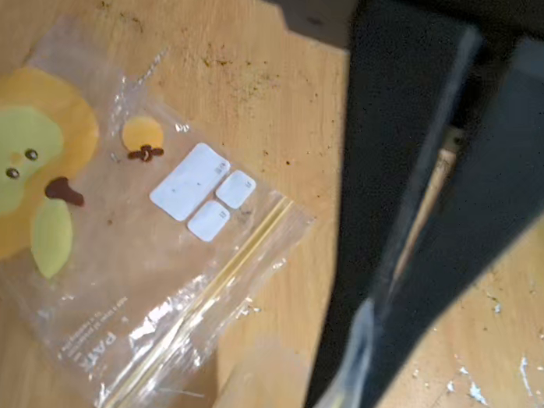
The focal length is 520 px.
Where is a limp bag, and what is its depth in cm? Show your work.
Position in the image: (125, 233)
Edge pixels: (8, 297), (182, 118)
Size in the image = sqrt((182 - 8)^2 + (297 - 118)^2) = 250 px
Physical size ≈ 16.1 cm
Distance from the camera = focal length * physical size / size in the image = 520 * 16.1 / 250 = 33.5 cm
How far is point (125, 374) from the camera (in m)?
0.29
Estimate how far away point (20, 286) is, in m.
0.30
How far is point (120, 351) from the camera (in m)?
0.30
